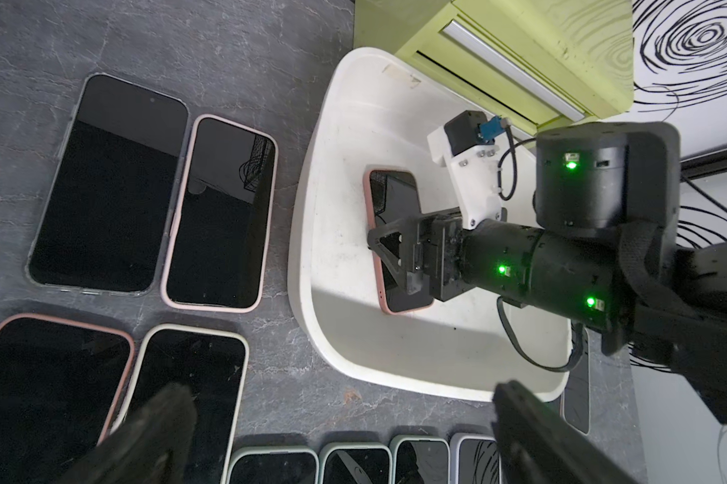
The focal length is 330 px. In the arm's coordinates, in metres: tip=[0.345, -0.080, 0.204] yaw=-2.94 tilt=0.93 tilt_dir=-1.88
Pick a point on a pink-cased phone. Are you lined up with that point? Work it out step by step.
Pink-cased phone: at (36, 316)
Where the gripper would land if lowered straight down: (200, 349)
Gap right in the picture ≈ -0.098 m
Gap up in the picture ≈ 0.022 m
Picture right, in the arm's axes = (cos(yaw), sin(yaw)) = (cos(-2.94), sin(-2.94)) = (-0.980, -0.200)
Picture up, in the arm's axes = (-sin(yaw), cos(yaw)) = (0.200, -0.980)
Move = gap right * picture right + gap up * picture up = -0.098 * (-0.980, -0.200) + 0.022 * (0.200, -0.980) = (0.100, -0.002) m
Target = tip + move = (0.345, -0.080) + (0.100, -0.002) = (0.445, -0.082) m
Length of the move = sqrt(0.100^2 + (-0.002)^2) = 0.100 m
Lined up (within 0.02 m)? 0.100 >= 0.02, so no
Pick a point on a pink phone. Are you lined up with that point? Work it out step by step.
Pink phone: at (391, 200)
Where the gripper would land if lowered straight down: (200, 349)
Gap right in the picture ≈ 0.190 m
Gap up in the picture ≈ 0.140 m
Picture right, in the arm's axes = (cos(yaw), sin(yaw)) = (cos(-2.94), sin(-2.94)) = (-0.980, -0.200)
Picture up, in the arm's axes = (-sin(yaw), cos(yaw)) = (0.200, -0.980)
Move = gap right * picture right + gap up * picture up = 0.190 * (-0.980, -0.200) + 0.140 * (0.200, -0.980) = (-0.158, -0.175) m
Target = tip + move = (0.345, -0.080) + (-0.158, -0.175) = (0.187, -0.255) m
Length of the move = sqrt((-0.158)^2 + (-0.175)^2) = 0.236 m
Lined up (within 0.02 m)? 0.236 >= 0.02, so no
